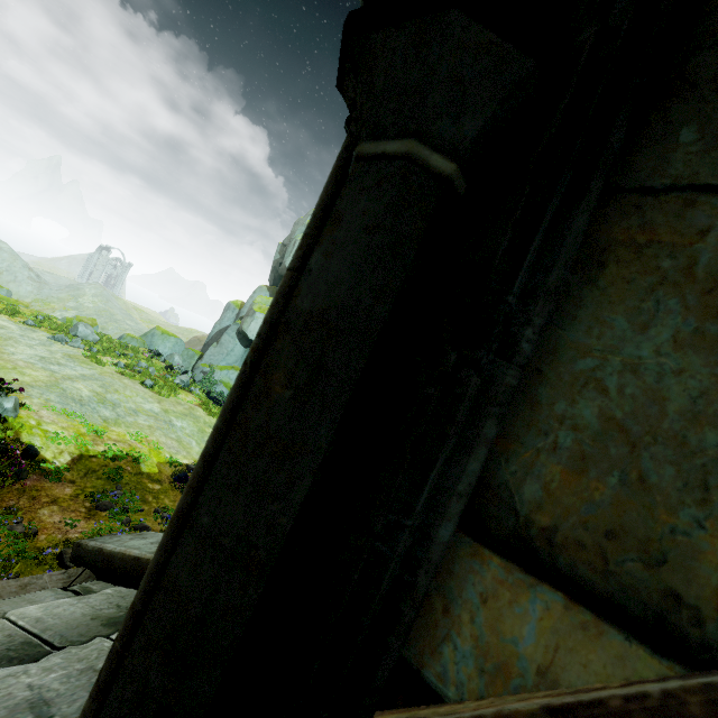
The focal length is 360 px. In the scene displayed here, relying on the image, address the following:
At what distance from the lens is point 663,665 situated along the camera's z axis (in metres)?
0.45

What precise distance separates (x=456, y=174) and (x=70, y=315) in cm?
7139

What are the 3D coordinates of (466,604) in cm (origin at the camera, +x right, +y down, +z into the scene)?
(18, 40, 59)

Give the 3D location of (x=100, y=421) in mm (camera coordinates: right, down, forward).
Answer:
(-10844, 2611, 15055)

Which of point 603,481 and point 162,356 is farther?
point 162,356

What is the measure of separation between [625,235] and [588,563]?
0.53 meters

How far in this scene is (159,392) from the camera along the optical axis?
20.8m

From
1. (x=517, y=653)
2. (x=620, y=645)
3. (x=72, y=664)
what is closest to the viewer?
(x=620, y=645)

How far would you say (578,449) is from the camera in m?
0.56

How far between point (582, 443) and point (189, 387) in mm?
26661

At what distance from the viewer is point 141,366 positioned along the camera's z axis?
23.3 meters

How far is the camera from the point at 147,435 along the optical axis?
16016 mm

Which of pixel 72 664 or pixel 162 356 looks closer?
pixel 72 664

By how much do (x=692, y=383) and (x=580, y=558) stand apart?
298 millimetres

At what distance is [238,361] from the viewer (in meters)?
30.7

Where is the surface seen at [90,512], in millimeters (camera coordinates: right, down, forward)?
(-7964, 4539, 10641)

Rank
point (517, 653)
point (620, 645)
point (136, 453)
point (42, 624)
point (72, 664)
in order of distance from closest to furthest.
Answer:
point (620, 645), point (517, 653), point (72, 664), point (42, 624), point (136, 453)

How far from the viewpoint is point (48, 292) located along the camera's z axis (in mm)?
58469

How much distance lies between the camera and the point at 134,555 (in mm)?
2324

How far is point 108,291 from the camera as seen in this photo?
220ft

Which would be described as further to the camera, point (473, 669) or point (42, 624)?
point (42, 624)

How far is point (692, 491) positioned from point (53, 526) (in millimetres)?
13140

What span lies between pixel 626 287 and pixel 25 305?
40.4m
